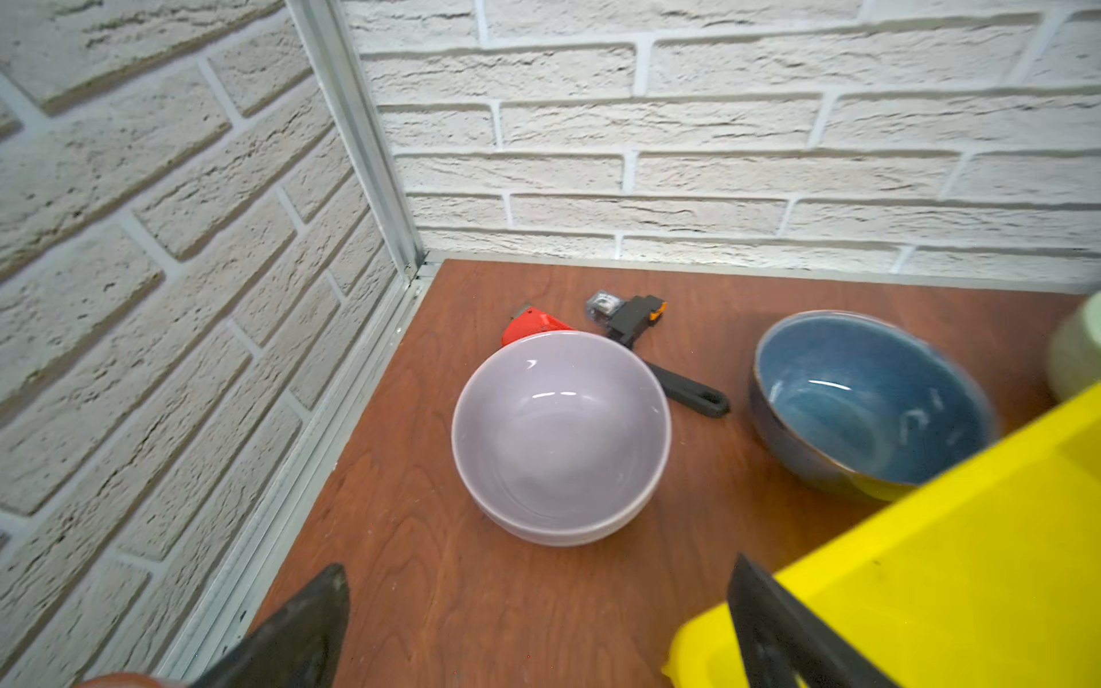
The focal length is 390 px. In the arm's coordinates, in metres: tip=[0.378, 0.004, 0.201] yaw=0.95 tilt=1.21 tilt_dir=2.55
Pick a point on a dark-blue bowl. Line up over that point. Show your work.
Dark-blue bowl: pixel (873, 414)
Spot straight below the gripper: (565, 672)
Offset right in the image ≈ 0.262 m
Offset up in the image ≈ 0.151 m
Image right, in the arm's axes = (cos(yaw), sin(yaw)) = (cos(0.95), sin(0.95)) = (0.582, 0.813)
Image up, in the arm's axes = (-sin(yaw), cos(yaw)) = (-0.813, 0.582)
Move = offset right · image right + offset up · image up = 0.262 · (0.582, 0.813) + 0.151 · (-0.813, 0.582) = (0.030, 0.301) m
Target = tip + move = (0.378, 0.004) + (0.030, 0.301) = (0.408, 0.305) m
Length of the move = √(0.030² + 0.301²) = 0.302 m
Already lined up (within 0.02 m)? 0.302 ≥ 0.02, so no
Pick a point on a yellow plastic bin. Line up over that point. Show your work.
Yellow plastic bin: pixel (957, 586)
Spot straight below the gripper: (565, 672)
Offset right in the image ≈ 0.248 m
Offset up in the image ≈ 0.033 m
Image right, in the arm's axes = (cos(yaw), sin(yaw)) = (cos(0.95), sin(0.95)) = (0.582, 0.813)
Image up, in the arm's axes = (-sin(yaw), cos(yaw)) = (-0.813, 0.582)
Move = offset right · image right + offset up · image up = 0.248 · (0.582, 0.813) + 0.033 · (-0.813, 0.582) = (0.118, 0.221) m
Target = tip + move = (0.378, 0.004) + (0.118, 0.221) = (0.496, 0.225) m
Length of the move = √(0.118² + 0.221²) = 0.251 m
Already lined up (within 0.02 m)? 0.251 ≥ 0.02, so no
